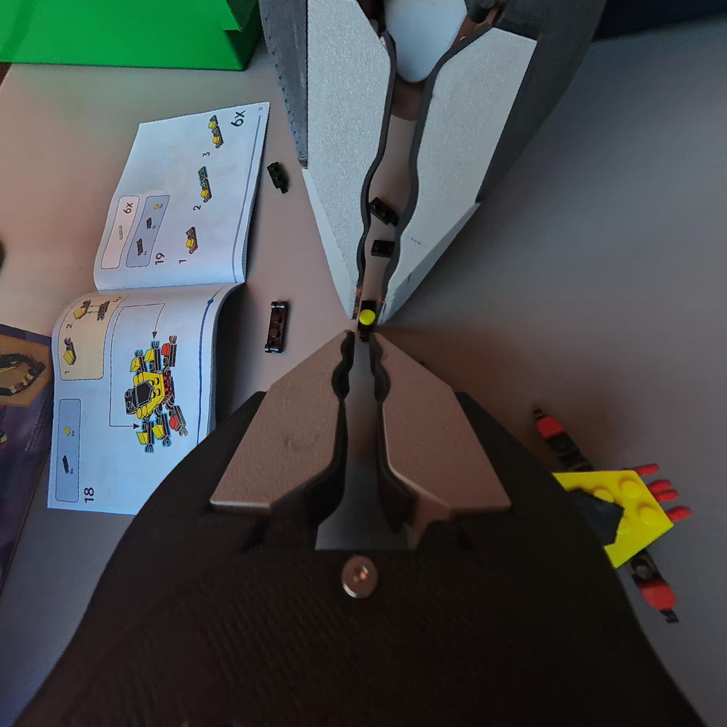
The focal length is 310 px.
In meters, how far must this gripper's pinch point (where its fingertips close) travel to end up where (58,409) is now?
0.174

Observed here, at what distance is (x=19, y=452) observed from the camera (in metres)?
0.161

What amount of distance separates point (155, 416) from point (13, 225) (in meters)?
0.214

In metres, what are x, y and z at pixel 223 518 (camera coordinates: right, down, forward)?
(-0.028, 0.032, 0.062)

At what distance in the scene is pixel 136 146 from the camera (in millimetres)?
220

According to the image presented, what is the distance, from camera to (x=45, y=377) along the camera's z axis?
0.557 feet

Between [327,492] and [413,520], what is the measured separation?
2.1 centimetres

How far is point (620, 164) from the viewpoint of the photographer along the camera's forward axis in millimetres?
153

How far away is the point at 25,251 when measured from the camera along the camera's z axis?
21.7 centimetres

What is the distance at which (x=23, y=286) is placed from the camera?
0.209m

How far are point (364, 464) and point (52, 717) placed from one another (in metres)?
0.111

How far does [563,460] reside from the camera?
11.6 cm

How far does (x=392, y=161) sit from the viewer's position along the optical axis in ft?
0.585

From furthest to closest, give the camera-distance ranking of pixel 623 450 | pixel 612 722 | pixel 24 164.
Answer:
pixel 24 164, pixel 623 450, pixel 612 722

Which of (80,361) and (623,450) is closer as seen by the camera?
(623,450)

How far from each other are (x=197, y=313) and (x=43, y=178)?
0.211m

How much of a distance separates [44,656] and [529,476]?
0.239 meters

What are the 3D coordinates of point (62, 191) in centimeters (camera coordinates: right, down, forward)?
(-22.2, -12.7, 22.5)

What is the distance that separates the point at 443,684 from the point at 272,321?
0.154 metres

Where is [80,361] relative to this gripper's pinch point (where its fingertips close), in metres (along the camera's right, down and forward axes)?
(-0.153, 0.014, 0.013)

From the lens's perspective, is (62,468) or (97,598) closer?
(97,598)

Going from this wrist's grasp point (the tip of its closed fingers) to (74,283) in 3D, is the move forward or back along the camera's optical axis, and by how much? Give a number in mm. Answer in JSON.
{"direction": "forward", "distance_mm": 50}

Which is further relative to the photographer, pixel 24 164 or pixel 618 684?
pixel 24 164

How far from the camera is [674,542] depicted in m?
0.115

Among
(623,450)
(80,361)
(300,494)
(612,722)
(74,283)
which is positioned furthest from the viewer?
(74,283)

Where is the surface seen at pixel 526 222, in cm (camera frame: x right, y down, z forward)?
(8.3, -7.2, 15.5)

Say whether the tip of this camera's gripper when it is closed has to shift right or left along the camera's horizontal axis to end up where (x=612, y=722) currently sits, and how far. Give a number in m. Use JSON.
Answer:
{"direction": "right", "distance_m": 0.030}
